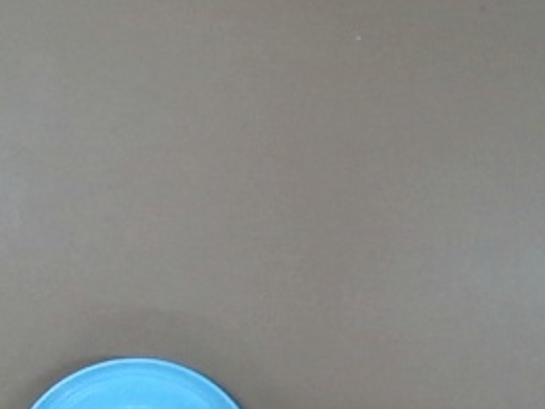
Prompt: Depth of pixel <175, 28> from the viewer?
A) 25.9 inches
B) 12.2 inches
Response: A)

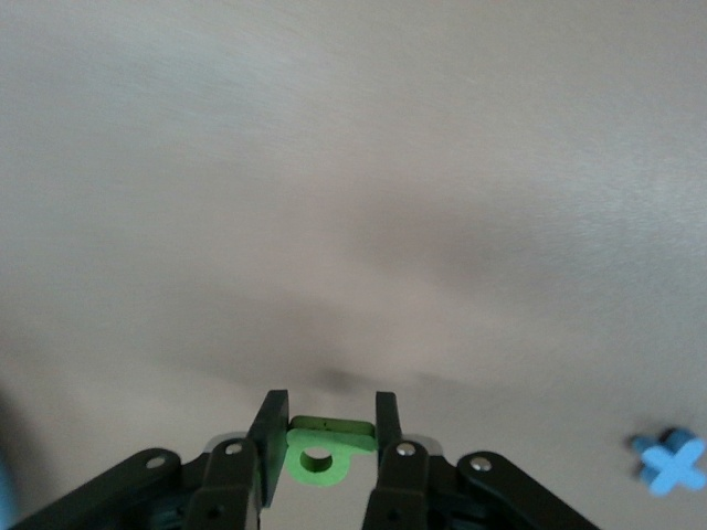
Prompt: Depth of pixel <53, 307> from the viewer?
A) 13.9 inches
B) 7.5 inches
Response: B)

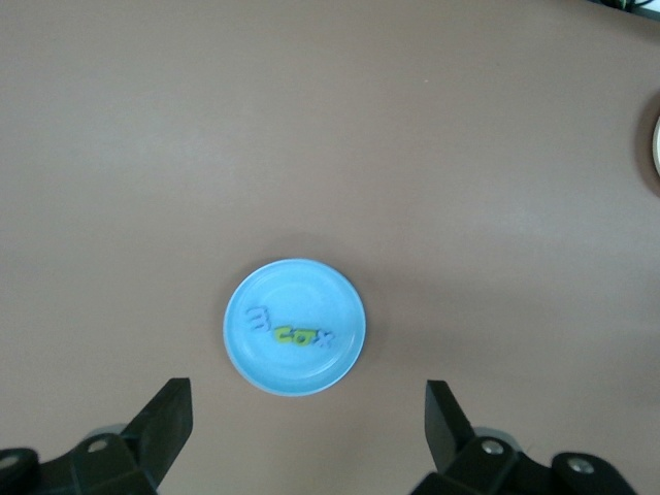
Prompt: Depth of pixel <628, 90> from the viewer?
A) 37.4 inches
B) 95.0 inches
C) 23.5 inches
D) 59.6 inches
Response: C)

